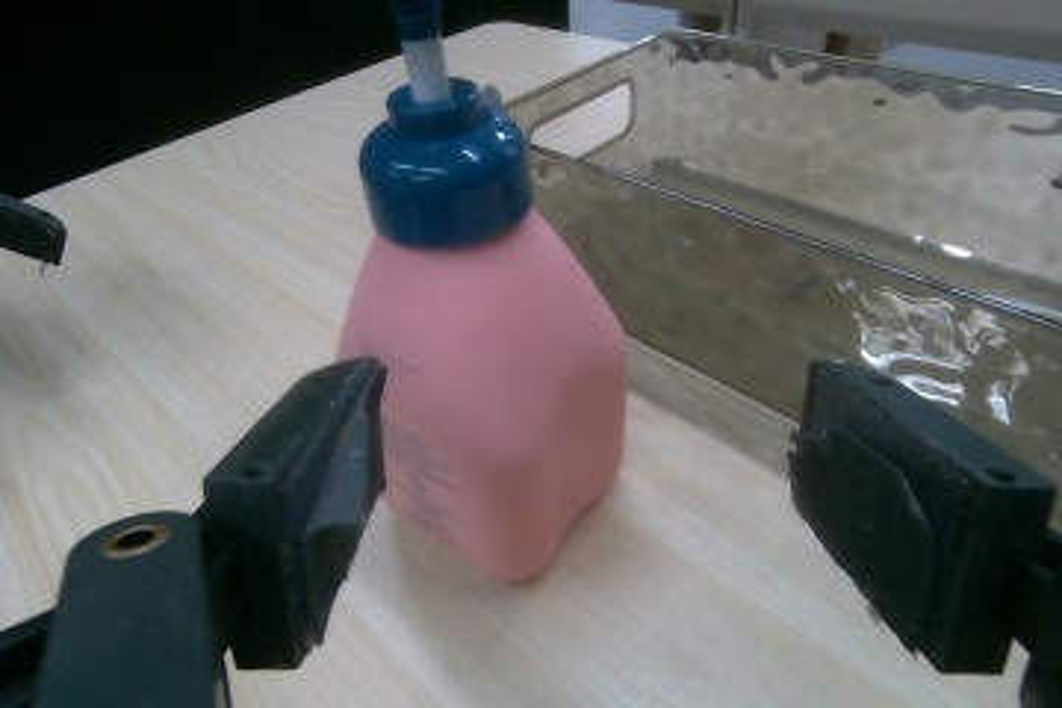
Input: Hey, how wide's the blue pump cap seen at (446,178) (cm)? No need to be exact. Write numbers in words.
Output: Three centimetres
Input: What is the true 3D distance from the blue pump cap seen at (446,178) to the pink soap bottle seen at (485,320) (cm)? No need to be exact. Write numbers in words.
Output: Three centimetres
